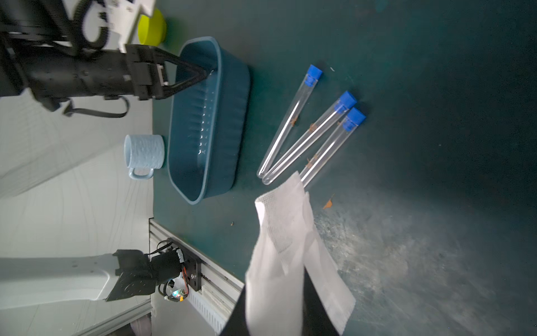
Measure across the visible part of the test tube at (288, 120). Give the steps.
Real span ≈ 16.0 cm
Edge pixels: (259, 178), (316, 67)
Span in pixels = √((316 − 259)² + (178 − 67)²) = 125 px
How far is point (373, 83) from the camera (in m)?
0.185
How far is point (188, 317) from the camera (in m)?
0.473
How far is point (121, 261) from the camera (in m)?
0.373
